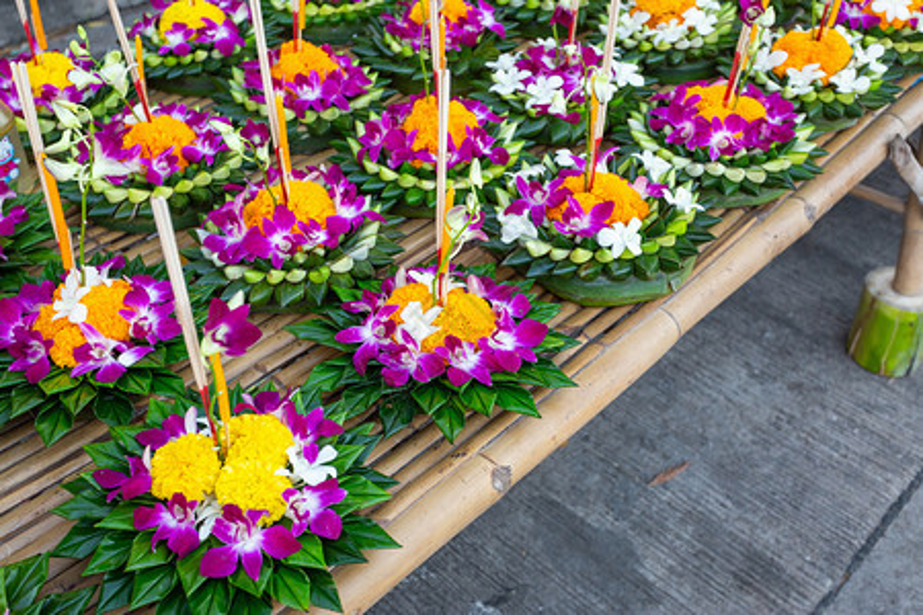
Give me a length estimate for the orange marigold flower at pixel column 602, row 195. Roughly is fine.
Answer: Roughly 8 cm.
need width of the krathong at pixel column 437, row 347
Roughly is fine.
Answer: Roughly 20 cm.
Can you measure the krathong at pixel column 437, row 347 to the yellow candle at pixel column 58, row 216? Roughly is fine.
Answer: Roughly 27 cm.
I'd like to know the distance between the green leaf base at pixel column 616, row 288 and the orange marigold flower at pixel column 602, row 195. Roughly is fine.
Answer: Roughly 7 cm.
